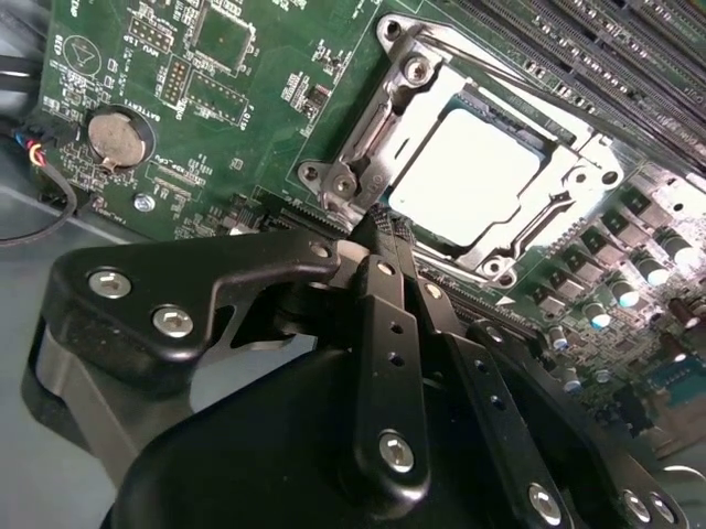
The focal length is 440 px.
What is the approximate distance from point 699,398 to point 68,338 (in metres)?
0.254

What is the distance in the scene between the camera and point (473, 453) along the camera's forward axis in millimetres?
75

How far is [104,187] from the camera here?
6.81 inches

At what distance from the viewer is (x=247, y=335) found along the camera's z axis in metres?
0.102

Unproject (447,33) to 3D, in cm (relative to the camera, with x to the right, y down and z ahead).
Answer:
(2.9, -7.0, 13.2)

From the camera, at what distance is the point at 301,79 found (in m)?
0.145

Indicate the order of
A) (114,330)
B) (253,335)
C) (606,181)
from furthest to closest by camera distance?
(606,181)
(253,335)
(114,330)

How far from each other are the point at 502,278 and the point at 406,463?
14.0cm

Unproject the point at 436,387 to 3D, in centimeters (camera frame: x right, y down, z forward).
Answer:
(1.8, 2.6, 9.2)

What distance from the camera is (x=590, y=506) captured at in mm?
79

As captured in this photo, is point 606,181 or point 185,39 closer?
point 185,39

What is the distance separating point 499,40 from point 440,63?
1.9 cm

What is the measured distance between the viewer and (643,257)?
0.580 ft

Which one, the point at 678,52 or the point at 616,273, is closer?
the point at 678,52

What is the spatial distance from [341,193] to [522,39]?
3.00 inches

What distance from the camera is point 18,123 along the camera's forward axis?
176mm

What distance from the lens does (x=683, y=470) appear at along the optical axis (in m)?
0.196

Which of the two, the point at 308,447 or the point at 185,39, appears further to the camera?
the point at 185,39

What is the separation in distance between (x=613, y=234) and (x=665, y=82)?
0.179 ft

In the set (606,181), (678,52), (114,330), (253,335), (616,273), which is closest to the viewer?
(114,330)

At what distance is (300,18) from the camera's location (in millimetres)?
134

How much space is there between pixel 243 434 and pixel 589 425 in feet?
0.248

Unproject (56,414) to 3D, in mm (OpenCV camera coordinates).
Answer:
(-52, 27, 76)
